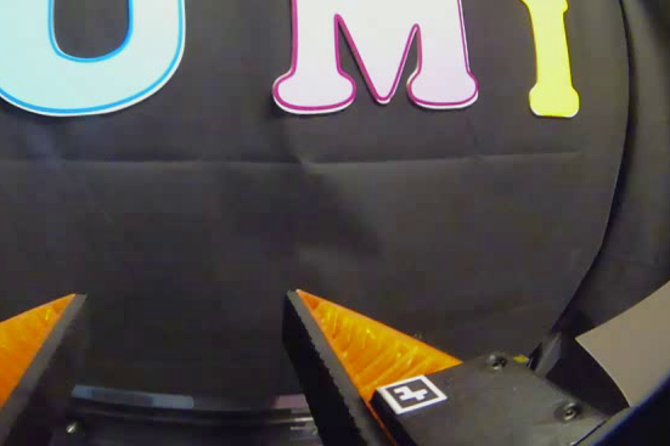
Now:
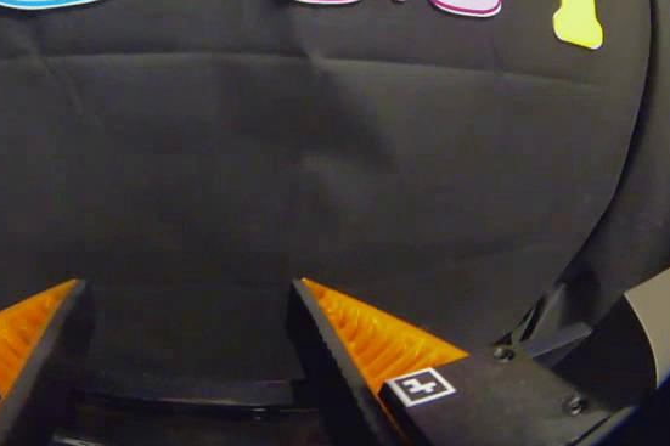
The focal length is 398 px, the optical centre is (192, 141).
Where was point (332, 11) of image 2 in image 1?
[322, 119]
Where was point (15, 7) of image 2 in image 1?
[36, 113]
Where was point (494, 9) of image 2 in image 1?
[471, 98]
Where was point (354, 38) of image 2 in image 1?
[342, 141]
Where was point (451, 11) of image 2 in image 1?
[431, 107]
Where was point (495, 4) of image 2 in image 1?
[472, 93]
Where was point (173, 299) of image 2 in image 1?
[176, 382]
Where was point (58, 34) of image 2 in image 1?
[76, 140]
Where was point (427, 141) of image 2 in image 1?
[413, 228]
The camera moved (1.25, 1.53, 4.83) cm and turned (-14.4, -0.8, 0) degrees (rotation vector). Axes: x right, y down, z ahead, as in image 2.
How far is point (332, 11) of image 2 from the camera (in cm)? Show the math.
In image 1: (322, 119)
Lens distortion: too large to triangulate
Depth by eye ≈ 41.8 cm
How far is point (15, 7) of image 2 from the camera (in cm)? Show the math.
In image 1: (36, 113)
Lens distortion: too large to triangulate
Depth by eye ≈ 40.6 cm
